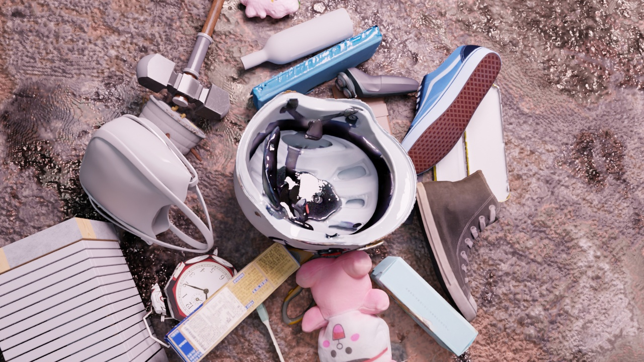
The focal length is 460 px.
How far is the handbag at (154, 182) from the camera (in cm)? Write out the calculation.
Opposite edges: (97, 129), (203, 252)
Actual size across the line of sight ~ 24.4 cm
Size in pixels = sqrt((203 - 97)**2 + (252 - 129)**2) = 162 px
Depth = focal length * actual size / size in pixels = 460 * 24.4 / 162 = 69.3 cm
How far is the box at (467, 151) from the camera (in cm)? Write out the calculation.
Opposite edges: (494, 84), (505, 200)
Actual size across the line of sight ~ 20.3 cm
Size in pixels = sqrt((505 - 494)**2 + (200 - 84)**2) = 117 px
Depth = focal length * actual size / size in pixels = 460 * 20.3 / 117 = 79.8 cm
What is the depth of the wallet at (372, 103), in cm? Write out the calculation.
Opposite edges: (331, 88), (389, 124)
Actual size across the line of sight ~ 11.8 cm
Size in pixels = sqrt((389 - 331)**2 + (124 - 88)**2) = 68 px
Depth = focal length * actual size / size in pixels = 460 * 11.8 / 68 = 79.8 cm
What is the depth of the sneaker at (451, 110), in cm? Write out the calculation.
Opposite edges: (491, 50), (416, 173)
Actual size across the line of sight ~ 24.3 cm
Size in pixels = sqrt((491 - 416)**2 + (173 - 50)**2) = 144 px
Depth = focal length * actual size / size in pixels = 460 * 24.3 / 144 = 77.6 cm
